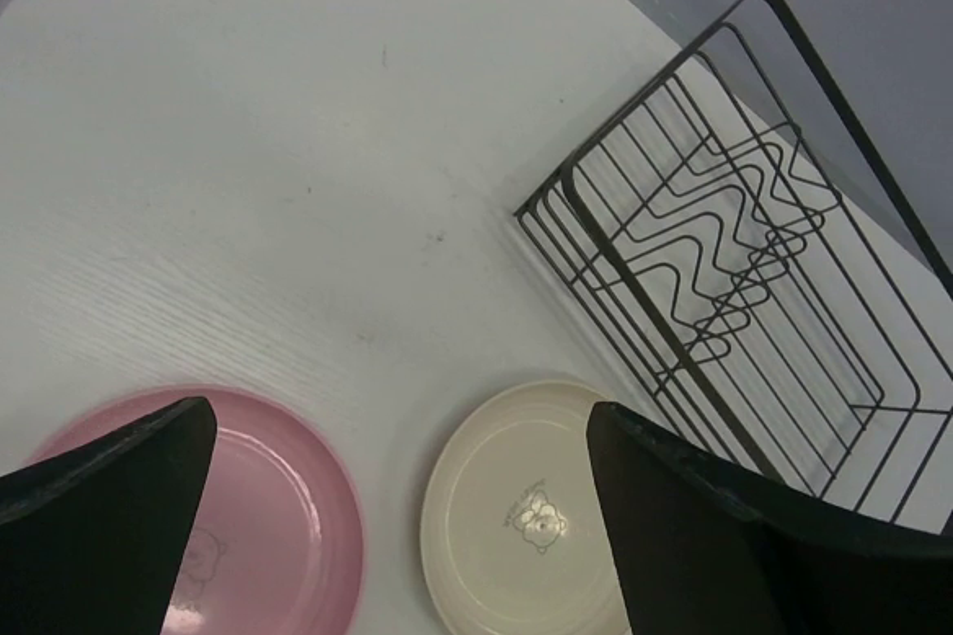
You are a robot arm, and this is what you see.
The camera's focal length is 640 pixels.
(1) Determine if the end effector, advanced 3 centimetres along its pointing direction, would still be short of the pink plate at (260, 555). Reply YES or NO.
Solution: YES
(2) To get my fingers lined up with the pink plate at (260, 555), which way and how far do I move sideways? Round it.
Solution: left by 9 centimetres
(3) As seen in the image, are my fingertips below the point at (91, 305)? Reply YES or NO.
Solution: YES
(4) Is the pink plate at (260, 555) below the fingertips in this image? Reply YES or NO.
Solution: YES
